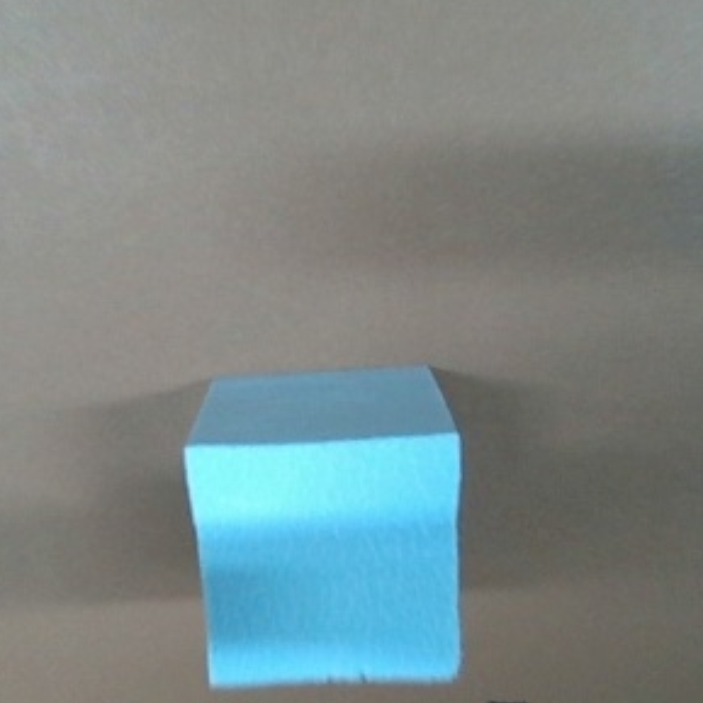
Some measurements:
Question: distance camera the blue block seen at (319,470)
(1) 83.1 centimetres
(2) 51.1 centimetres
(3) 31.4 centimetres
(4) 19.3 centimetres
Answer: (4) 19.3 centimetres

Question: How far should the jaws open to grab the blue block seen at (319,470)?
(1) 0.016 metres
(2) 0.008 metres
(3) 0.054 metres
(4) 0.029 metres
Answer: (3) 0.054 metres

